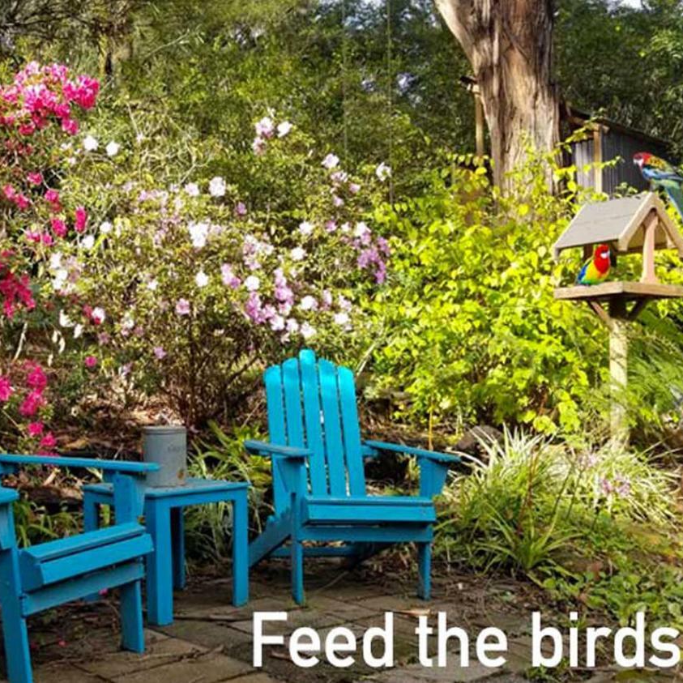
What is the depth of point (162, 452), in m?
3.523
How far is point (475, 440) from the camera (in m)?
5.457
